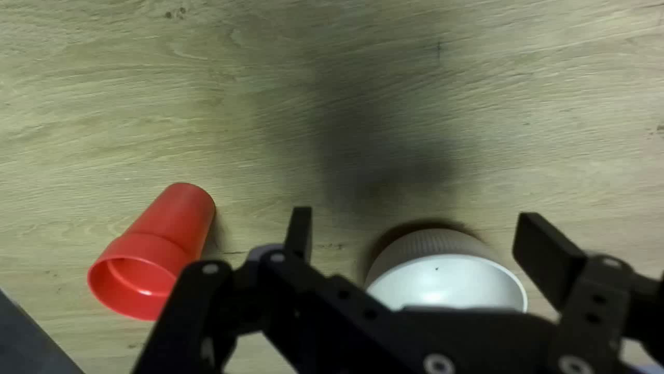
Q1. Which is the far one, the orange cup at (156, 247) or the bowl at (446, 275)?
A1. Probably the bowl.

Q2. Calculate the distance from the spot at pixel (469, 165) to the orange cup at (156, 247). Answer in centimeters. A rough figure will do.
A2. Best guess: 27 centimeters.

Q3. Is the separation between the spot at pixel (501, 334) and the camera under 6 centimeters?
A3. no

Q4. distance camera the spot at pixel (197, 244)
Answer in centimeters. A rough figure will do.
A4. It's about 33 centimeters away.

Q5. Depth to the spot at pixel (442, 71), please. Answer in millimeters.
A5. Its depth is about 302 millimeters.

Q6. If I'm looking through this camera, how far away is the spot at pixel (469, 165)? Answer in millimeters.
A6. I'd say 350 millimeters.

